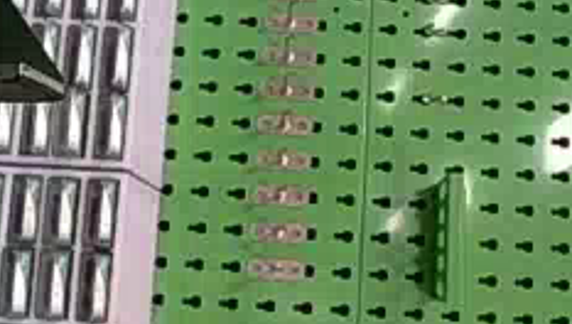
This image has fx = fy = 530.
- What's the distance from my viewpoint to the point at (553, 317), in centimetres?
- About 69.8 cm from the camera.
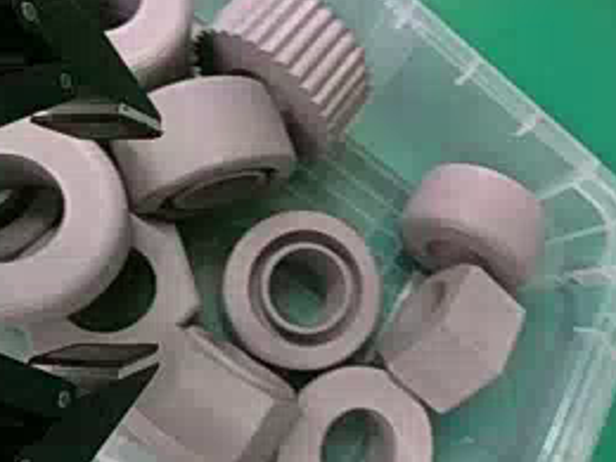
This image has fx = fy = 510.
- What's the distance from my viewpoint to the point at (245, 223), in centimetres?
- About 37.4 cm from the camera.
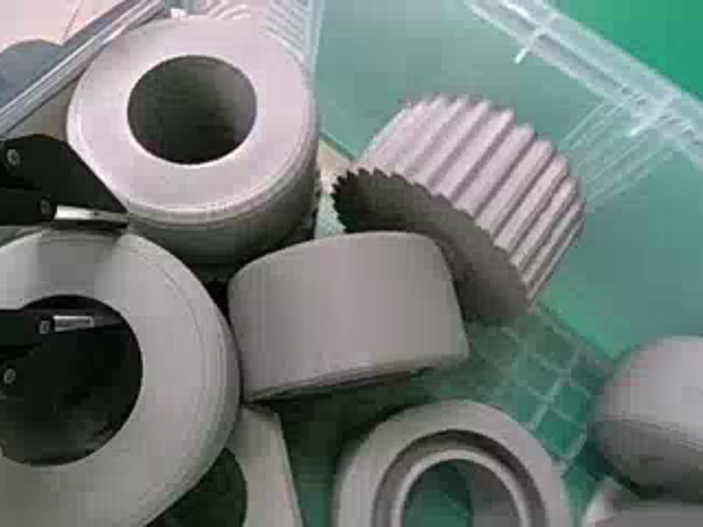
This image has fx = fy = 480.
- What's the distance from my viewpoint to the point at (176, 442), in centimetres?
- About 13.0 cm from the camera.
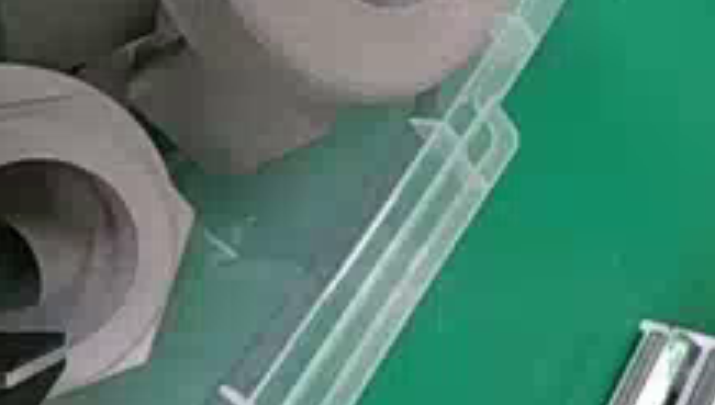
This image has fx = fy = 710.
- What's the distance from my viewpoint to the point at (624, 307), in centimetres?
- About 47.9 cm from the camera.
